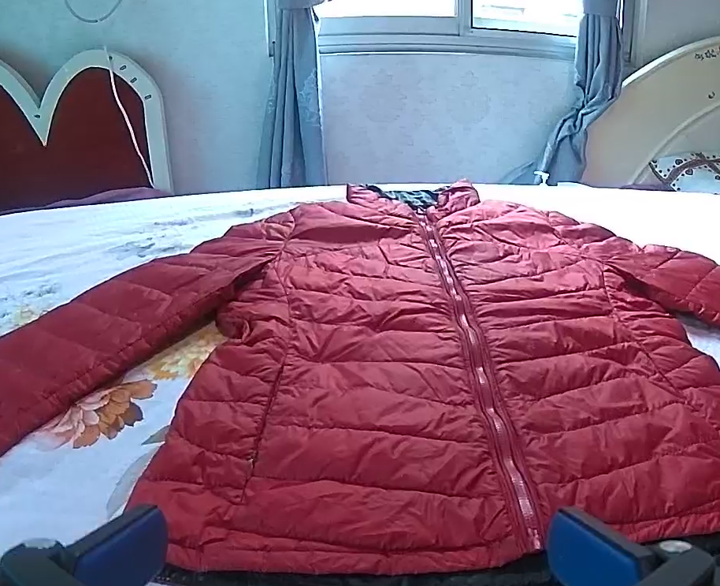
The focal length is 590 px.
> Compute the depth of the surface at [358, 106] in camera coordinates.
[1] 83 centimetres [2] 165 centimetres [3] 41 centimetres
2
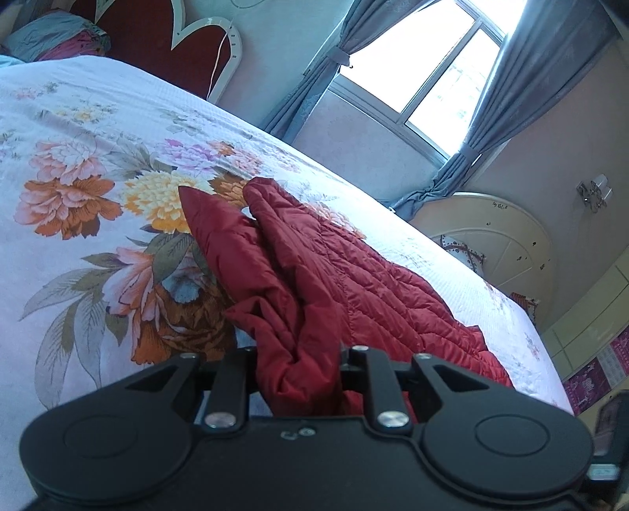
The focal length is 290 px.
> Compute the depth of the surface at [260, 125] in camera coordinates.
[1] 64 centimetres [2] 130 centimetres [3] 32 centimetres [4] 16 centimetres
2
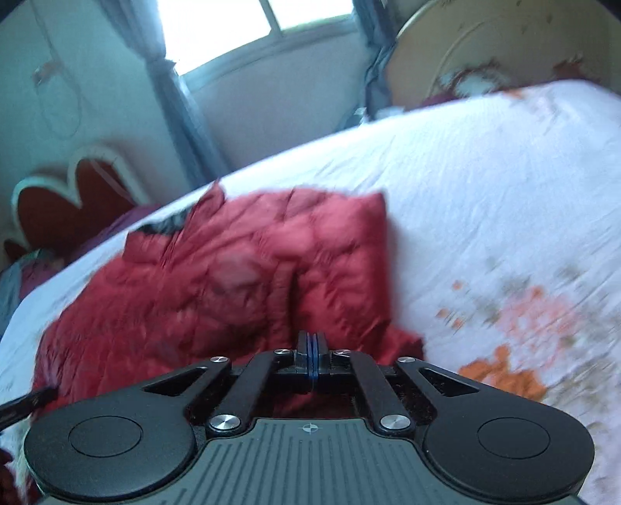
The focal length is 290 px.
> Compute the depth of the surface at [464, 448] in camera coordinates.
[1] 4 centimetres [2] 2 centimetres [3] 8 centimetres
1
